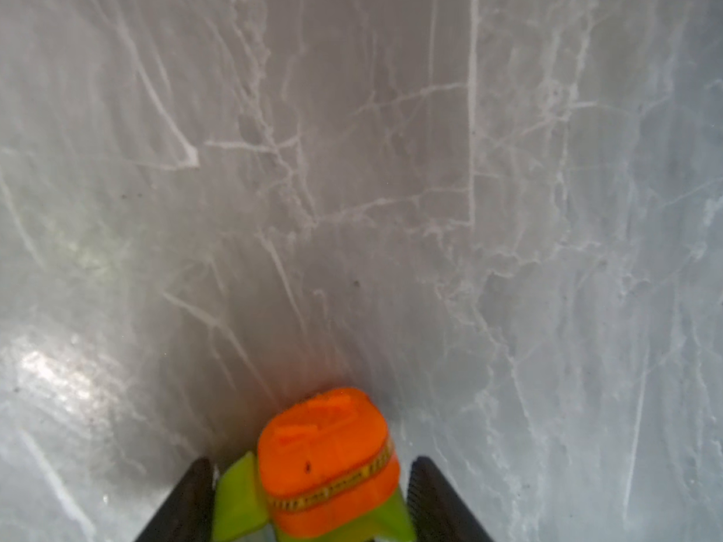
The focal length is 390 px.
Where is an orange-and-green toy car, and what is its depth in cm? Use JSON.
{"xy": [310, 505], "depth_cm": 7.7}
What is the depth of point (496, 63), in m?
0.09
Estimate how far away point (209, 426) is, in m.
0.10
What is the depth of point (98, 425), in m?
0.09
